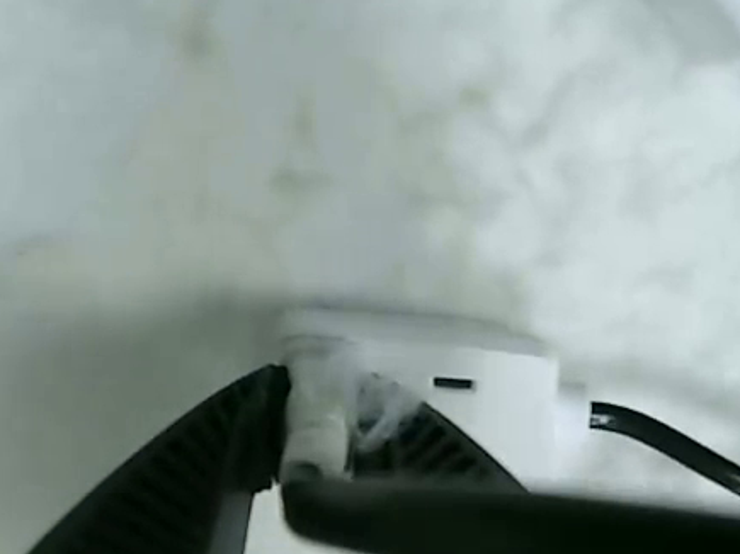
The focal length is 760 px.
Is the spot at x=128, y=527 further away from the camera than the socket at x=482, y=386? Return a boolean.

False

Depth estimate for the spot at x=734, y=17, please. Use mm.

Roughly 133 mm

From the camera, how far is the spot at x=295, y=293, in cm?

Roughly 13.4 cm

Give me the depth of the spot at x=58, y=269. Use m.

Roughly 0.133 m

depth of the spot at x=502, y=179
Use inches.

Roughly 5.3 in

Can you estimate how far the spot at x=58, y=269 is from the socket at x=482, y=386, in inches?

Roughly 3.0 in

